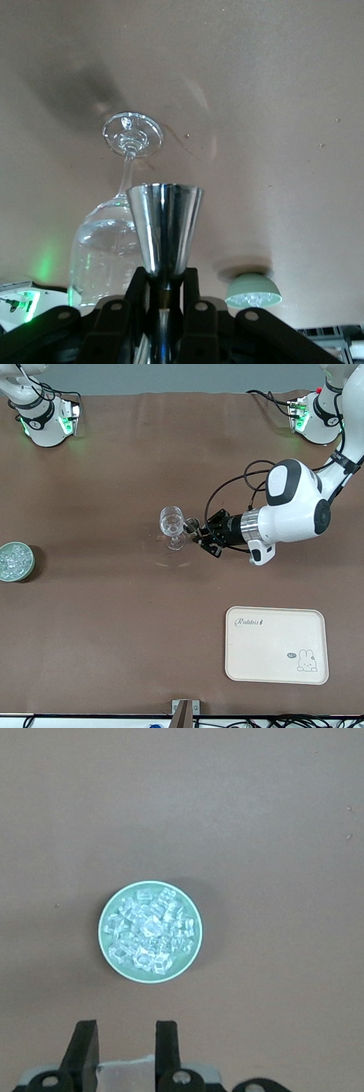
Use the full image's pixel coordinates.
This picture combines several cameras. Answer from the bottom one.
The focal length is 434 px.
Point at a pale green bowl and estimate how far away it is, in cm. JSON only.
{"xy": [109, 958], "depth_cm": 56.3}
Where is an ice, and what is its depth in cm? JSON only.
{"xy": [152, 931], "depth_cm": 57.2}
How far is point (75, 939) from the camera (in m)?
0.61
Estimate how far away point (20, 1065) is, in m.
0.63
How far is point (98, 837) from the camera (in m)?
0.60
